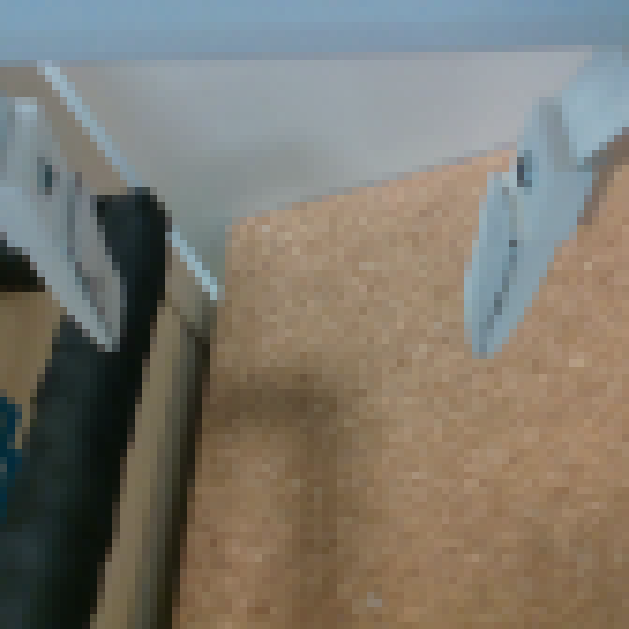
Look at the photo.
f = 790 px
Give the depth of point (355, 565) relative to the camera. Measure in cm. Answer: about 34.1 cm
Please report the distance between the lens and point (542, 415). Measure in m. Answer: about 0.351 m
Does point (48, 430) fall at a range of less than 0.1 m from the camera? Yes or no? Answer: no
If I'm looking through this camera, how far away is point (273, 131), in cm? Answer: about 46.9 cm
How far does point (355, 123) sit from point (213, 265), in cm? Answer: about 15.5 cm
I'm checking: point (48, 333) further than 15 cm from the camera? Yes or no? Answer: yes
